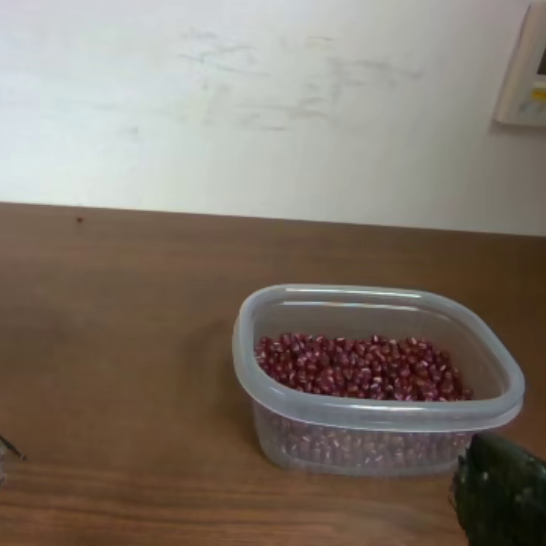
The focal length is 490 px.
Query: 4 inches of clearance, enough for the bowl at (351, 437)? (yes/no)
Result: no
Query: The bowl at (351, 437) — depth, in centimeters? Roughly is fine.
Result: 26 centimeters
